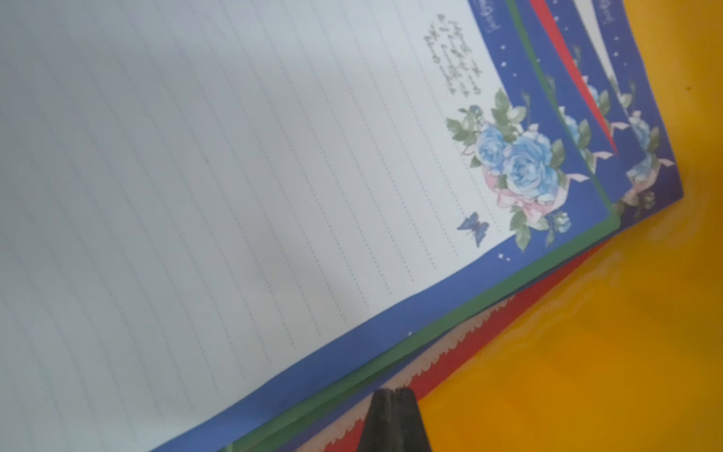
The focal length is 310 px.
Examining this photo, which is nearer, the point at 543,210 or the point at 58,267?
the point at 58,267

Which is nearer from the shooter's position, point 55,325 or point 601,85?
point 55,325

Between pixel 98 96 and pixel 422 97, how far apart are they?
99 millimetres

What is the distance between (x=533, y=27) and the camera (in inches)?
4.51

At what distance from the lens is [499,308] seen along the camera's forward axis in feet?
0.41

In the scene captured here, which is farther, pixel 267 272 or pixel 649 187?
pixel 649 187

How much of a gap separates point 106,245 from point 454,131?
11.7 centimetres

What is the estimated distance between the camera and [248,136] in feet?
0.34

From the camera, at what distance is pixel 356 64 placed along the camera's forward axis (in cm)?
10.5

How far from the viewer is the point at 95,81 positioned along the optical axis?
3.88 inches

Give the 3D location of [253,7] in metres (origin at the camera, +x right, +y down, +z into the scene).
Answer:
(-0.033, -0.064, 0.101)

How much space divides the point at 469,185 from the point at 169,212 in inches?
3.96

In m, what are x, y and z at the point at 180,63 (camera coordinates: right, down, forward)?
(-0.055, -0.046, 0.100)

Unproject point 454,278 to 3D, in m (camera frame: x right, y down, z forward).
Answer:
(0.036, 0.019, 0.118)

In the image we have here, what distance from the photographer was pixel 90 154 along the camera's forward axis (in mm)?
99

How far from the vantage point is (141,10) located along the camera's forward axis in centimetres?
9.9

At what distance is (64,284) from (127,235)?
0.070ft

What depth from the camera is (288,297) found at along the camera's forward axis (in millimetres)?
111

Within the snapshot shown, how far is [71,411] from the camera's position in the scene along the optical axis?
0.335 feet

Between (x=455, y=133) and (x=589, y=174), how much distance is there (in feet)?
0.20

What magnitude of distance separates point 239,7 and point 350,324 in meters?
0.10
